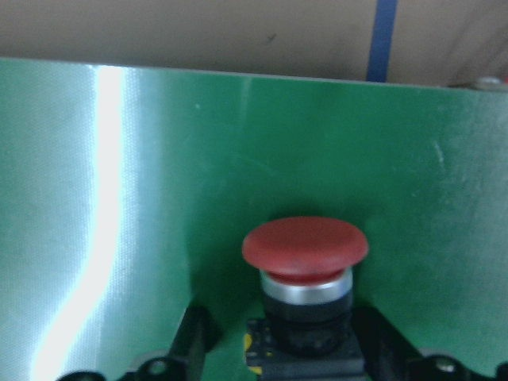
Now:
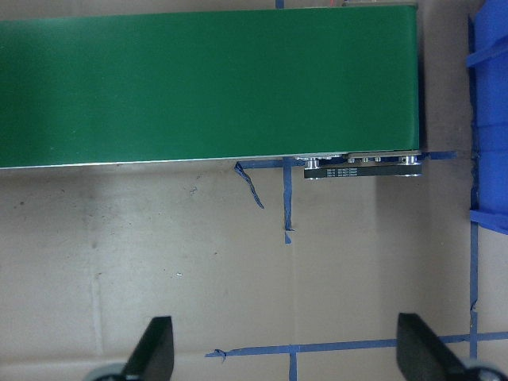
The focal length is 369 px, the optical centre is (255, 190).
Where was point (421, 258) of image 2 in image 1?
out of view
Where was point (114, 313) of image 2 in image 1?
out of view
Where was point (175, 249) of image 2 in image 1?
out of view
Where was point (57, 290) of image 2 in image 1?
out of view
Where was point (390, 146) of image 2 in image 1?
out of view
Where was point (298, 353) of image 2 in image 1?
out of view
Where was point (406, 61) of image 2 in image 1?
out of view
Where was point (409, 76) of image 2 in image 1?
out of view
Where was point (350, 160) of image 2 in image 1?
out of view
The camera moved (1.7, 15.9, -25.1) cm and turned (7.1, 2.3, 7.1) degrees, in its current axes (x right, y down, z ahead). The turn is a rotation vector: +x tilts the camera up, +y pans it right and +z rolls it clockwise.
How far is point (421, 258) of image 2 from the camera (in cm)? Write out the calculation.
Same point in image 1: out of view, so can't triangulate
Depth ≈ 47.6 cm
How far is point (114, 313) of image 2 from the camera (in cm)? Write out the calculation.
Same point in image 1: out of view, so can't triangulate
Depth ≈ 47.1 cm
